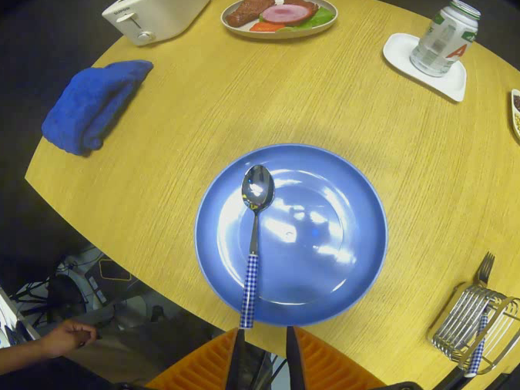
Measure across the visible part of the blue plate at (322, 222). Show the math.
Physical span ≈ 20.2 cm
Edges: (195, 235), (387, 235)
Span in pixels = 387 − 195 = 192 px
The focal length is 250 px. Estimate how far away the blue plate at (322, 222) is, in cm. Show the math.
Distance = focal length × physical span / span in pixels = 250 × 20.2 / 192 = 26.3 cm
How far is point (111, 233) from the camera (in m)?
0.311
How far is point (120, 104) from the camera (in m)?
0.278
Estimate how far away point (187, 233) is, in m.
0.295
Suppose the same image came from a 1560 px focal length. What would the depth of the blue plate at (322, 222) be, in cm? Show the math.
Distance = focal length × physical span / span in pixels = 1560 × 20.2 / 192 = 164.1 cm
